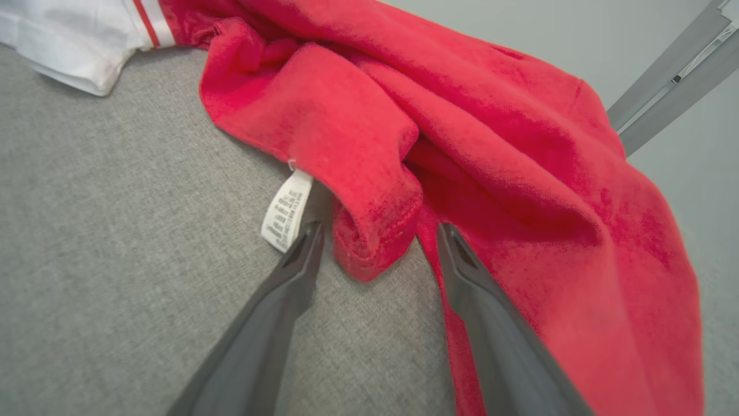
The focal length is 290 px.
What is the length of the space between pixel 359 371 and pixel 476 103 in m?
0.114

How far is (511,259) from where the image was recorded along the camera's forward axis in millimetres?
101

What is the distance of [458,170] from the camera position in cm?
11.6

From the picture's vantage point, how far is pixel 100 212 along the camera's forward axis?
11.1 centimetres

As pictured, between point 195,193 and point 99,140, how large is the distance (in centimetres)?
5.8

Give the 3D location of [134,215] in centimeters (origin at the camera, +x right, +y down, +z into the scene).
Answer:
(-9.5, 0.4, 11.3)

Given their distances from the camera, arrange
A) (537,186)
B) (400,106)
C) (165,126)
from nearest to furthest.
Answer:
(537,186) → (400,106) → (165,126)

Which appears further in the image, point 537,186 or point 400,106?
point 400,106

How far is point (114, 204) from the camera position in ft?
0.373

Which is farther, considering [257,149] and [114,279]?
[257,149]

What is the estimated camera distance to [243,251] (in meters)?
0.112

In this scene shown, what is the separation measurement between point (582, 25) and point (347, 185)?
21.03 inches

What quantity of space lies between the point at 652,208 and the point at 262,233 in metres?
0.173

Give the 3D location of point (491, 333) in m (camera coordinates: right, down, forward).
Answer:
(0.029, 0.030, 0.066)

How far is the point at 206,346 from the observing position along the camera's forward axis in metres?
0.093

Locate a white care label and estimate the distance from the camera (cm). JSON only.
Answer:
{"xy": [287, 211], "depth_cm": 10.7}

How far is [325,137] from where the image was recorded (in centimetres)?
10.2

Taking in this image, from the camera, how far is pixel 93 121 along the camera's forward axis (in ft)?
0.441
